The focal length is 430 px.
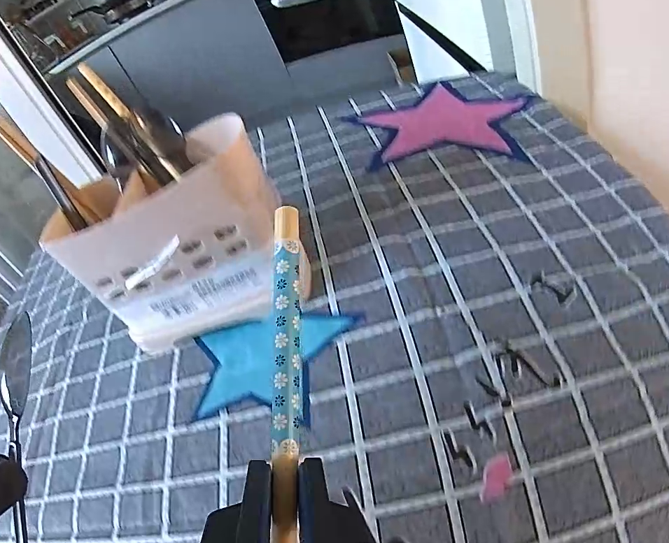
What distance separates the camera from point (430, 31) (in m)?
0.90

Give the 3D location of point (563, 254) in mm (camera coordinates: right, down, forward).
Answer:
(164, -20, 278)

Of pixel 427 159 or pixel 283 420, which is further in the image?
pixel 427 159

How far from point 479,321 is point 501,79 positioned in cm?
40.1

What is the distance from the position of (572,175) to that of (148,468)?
0.41m

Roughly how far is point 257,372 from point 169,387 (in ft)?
0.24

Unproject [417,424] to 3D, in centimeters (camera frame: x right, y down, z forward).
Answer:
(4.7, 8.2, 22.3)

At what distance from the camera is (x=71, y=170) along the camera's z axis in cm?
55.5

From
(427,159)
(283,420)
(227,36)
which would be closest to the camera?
(283,420)

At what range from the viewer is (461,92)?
497 millimetres

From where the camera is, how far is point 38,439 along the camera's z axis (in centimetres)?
29.5

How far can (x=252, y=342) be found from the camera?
0.30 meters

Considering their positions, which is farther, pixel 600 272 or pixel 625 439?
pixel 600 272

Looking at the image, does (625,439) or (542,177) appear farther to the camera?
(542,177)

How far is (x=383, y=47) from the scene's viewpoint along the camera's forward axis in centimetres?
175.6

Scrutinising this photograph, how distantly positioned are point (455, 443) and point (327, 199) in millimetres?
255

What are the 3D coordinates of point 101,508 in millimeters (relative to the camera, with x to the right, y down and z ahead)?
(-160, 158, 232)

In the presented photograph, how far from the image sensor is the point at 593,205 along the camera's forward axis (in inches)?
11.96

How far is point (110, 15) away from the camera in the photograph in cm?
164.7

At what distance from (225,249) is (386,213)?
0.483 feet

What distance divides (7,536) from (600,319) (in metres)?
0.48

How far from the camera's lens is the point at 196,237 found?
0.850ft

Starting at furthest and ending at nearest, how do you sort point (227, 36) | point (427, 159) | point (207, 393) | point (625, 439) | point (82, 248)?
point (227, 36) → point (427, 159) → point (207, 393) → point (82, 248) → point (625, 439)
